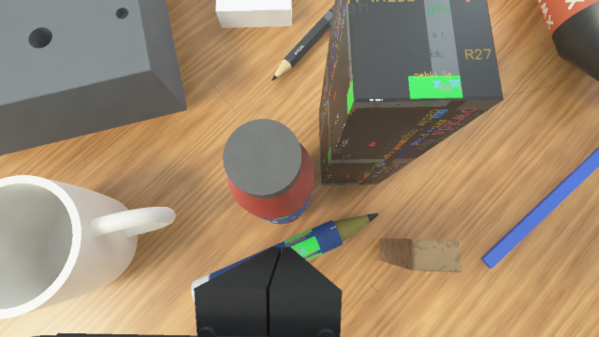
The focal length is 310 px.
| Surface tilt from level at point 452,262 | 0 degrees |
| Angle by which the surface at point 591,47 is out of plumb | 14 degrees |
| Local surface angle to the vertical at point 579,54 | 7 degrees |
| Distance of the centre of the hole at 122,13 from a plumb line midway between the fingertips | 18 cm |
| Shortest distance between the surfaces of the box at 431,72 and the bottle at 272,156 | 1 cm |
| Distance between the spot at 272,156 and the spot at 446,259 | 10 cm |
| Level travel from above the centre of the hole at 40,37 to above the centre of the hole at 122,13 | 5 cm |
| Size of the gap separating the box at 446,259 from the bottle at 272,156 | 6 cm |
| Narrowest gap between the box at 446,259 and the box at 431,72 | 4 cm |
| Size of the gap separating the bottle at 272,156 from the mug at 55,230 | 4 cm |
